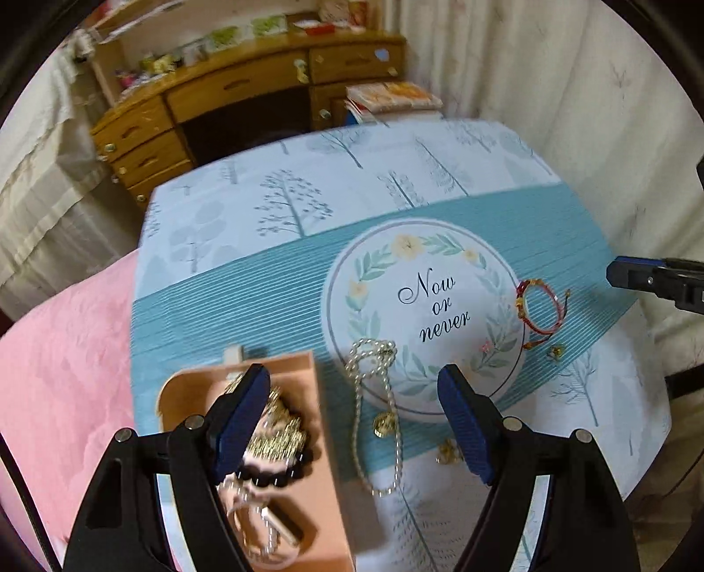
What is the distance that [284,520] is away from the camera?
15.4 cm

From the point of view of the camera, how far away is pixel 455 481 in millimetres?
174

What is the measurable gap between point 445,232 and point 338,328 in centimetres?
15.5

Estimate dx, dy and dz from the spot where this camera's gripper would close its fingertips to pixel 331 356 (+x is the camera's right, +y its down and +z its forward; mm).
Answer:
(-15, 14, 94)

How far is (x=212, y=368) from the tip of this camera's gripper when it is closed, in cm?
11.0

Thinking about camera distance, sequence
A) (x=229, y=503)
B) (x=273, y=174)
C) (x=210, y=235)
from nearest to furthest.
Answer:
(x=229, y=503) < (x=210, y=235) < (x=273, y=174)

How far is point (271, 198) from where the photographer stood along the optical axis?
12.02 inches

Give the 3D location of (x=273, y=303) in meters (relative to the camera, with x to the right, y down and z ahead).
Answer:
(-0.072, 0.005, 0.246)

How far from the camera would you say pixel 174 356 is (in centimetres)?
22.5

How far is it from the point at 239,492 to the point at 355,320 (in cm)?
18.6

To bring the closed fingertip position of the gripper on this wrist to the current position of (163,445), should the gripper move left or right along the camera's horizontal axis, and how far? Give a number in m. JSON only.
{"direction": "left", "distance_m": 0.060}

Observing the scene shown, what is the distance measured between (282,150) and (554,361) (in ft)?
1.438

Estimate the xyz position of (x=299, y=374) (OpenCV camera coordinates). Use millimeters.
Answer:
(-42, 62, 213)

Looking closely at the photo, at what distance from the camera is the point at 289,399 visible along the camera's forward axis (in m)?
0.205

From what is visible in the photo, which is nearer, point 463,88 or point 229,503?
point 229,503

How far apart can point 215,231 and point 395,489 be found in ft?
1.067

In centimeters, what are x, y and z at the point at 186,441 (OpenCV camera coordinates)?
(-4.9, 4.2, 6.1)

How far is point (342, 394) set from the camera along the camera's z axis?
0.211 metres

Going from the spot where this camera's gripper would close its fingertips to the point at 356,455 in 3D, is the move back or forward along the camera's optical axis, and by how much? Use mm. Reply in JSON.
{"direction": "forward", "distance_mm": 57}

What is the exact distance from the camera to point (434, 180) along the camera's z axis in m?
0.312

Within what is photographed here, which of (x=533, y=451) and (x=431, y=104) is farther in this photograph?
(x=431, y=104)

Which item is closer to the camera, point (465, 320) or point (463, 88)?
point (465, 320)

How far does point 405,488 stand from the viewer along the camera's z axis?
17.5 cm

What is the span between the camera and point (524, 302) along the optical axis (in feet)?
0.773

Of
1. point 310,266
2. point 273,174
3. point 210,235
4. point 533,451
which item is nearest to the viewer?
point 533,451

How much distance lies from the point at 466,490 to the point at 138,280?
0.418 meters

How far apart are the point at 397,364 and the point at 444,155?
30.4 cm
